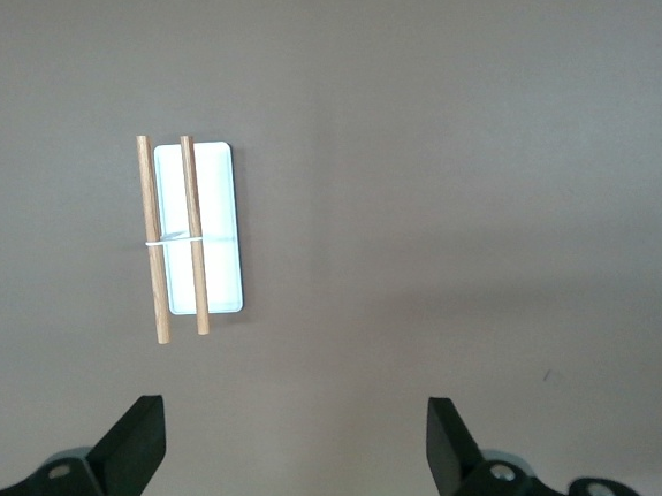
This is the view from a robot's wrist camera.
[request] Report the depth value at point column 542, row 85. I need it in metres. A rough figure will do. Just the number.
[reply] 0.62
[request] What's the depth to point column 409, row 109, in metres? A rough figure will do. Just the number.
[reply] 0.62
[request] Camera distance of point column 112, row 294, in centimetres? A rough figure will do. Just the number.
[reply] 64
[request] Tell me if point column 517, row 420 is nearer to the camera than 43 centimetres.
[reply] no
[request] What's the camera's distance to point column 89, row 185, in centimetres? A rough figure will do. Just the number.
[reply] 63
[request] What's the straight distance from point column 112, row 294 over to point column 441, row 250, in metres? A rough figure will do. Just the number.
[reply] 0.48
